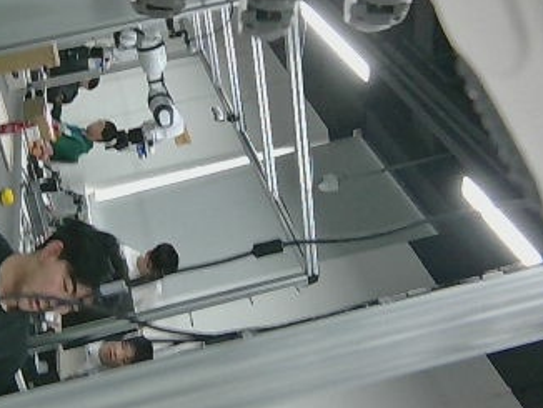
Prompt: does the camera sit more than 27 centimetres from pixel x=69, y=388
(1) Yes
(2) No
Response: 1

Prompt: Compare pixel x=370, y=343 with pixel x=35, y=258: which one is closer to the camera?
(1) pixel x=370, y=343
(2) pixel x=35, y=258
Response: 1

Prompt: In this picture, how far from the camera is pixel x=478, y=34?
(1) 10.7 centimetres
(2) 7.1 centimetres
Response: 1

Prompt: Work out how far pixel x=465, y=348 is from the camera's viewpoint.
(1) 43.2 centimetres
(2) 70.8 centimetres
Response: 2

